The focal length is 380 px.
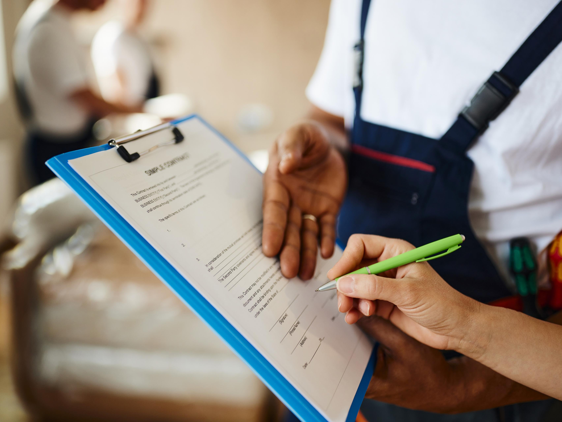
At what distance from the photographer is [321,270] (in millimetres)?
588

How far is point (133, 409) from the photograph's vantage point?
4.68ft

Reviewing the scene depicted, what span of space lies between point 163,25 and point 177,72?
14.1 inches

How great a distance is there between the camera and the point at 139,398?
1.40 m

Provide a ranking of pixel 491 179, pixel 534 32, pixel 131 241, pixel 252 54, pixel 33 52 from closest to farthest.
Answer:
pixel 131 241 → pixel 534 32 → pixel 491 179 → pixel 33 52 → pixel 252 54

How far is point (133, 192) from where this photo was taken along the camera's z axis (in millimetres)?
450

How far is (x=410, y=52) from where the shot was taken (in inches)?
25.7

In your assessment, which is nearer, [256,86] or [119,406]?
[119,406]

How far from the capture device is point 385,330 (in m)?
0.55

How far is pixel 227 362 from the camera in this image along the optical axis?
136cm

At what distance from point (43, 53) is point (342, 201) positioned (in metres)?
1.77

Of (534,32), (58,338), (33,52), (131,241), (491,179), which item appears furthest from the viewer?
(33,52)

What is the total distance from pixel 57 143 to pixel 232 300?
2.01 metres

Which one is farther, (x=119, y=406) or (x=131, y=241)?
(x=119, y=406)

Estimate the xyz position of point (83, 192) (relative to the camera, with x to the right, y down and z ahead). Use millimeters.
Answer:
(-202, -19, 396)

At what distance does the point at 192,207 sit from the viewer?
1.63 ft

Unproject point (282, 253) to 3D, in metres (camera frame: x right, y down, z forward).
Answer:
(0.00, 0.06, 0.53)

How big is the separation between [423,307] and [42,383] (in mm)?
1521

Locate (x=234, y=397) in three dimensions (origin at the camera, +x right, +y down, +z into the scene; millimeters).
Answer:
(-166, 664, 1370)

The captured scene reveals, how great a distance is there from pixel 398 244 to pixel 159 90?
3.08 metres

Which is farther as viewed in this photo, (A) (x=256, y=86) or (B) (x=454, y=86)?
(A) (x=256, y=86)

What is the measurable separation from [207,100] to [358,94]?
2.82 meters

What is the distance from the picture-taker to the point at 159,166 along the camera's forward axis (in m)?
0.51
